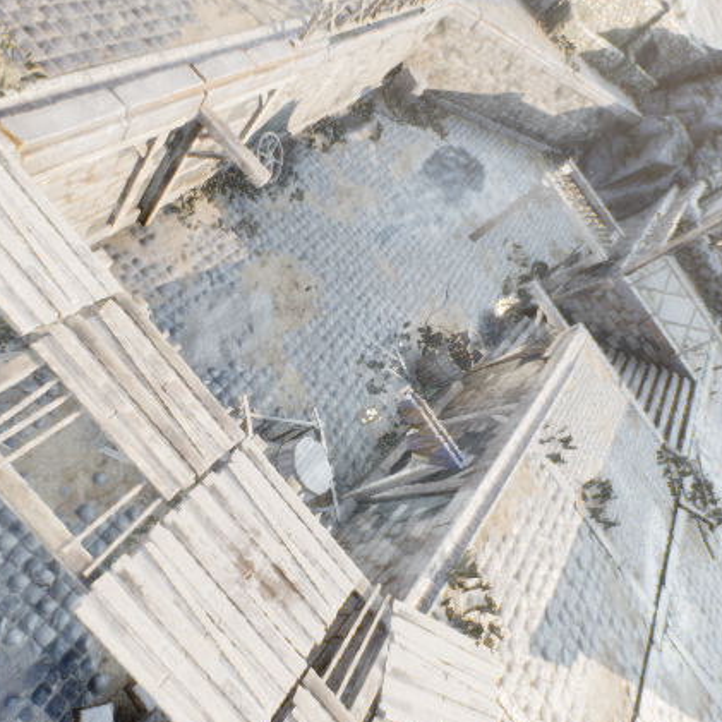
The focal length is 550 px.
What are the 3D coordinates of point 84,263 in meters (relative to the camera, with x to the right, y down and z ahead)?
(-2.96, -1.04, 5.63)

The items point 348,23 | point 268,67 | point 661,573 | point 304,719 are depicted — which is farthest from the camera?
point 348,23

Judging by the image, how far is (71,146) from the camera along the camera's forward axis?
655cm

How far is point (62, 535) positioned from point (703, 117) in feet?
107

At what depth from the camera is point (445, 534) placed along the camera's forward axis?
773 cm

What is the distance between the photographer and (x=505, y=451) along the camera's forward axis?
30.9ft

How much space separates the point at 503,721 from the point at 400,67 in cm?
1983

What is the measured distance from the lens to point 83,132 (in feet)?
21.9

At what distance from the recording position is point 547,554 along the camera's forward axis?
9.10m

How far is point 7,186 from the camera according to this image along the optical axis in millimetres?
5451

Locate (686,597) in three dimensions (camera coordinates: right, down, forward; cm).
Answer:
(638, 471, 1140)

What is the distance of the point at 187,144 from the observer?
364 inches

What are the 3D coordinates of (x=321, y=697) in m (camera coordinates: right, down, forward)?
(-0.41, 3.32, 5.29)

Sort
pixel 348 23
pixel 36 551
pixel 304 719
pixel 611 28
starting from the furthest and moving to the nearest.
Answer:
1. pixel 611 28
2. pixel 348 23
3. pixel 36 551
4. pixel 304 719

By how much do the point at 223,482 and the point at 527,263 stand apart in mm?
18376

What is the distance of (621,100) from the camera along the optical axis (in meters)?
28.3

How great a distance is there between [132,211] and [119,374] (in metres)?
6.13

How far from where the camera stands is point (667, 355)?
57.3 ft

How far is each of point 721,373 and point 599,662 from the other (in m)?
14.0

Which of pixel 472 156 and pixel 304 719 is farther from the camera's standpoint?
pixel 472 156

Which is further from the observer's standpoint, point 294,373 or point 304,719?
point 294,373

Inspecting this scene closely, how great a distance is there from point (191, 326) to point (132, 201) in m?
2.49

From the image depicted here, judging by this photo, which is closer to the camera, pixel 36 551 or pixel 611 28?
pixel 36 551
